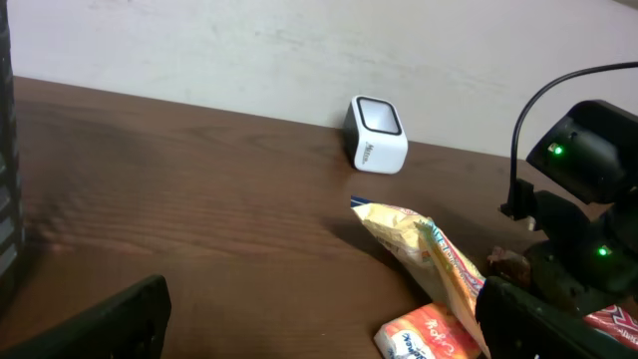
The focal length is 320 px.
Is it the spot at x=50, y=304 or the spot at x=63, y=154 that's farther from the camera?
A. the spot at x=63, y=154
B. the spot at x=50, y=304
A

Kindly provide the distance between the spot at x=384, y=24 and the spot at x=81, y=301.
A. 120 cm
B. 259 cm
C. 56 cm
C

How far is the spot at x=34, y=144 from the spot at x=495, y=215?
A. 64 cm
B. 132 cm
A

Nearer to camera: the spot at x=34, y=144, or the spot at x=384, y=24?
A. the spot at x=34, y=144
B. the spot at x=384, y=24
A

